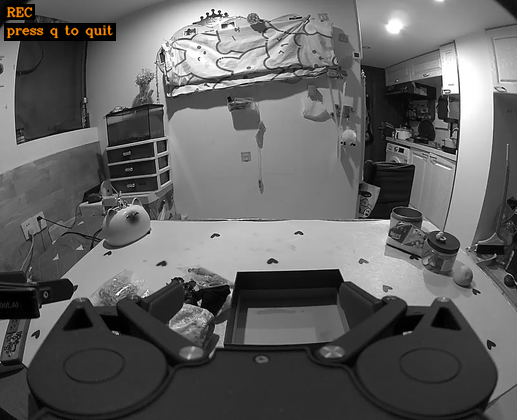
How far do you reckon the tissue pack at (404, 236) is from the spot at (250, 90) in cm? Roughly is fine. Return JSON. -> {"answer_cm": 107}
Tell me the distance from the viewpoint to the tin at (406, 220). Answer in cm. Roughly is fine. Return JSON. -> {"answer_cm": 66}
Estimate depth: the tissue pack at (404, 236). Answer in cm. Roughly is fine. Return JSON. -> {"answer_cm": 59}
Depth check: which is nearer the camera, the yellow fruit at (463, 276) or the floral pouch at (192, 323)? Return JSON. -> {"answer": "floral pouch"}
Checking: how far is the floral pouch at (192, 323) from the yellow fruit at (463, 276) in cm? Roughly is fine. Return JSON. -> {"answer_cm": 60}
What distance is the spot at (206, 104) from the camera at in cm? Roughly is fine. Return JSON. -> {"answer_cm": 121}
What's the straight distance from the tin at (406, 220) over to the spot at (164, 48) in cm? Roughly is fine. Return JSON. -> {"answer_cm": 148}
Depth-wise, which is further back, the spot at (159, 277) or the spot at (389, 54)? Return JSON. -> {"answer": "spot at (389, 54)"}
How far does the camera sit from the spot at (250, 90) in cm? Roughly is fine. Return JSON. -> {"answer_cm": 117}
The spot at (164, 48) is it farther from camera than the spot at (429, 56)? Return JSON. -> {"answer": false}
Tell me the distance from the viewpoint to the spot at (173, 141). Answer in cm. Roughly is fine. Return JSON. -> {"answer_cm": 132}
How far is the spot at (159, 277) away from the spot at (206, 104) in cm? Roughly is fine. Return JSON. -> {"answer_cm": 106}
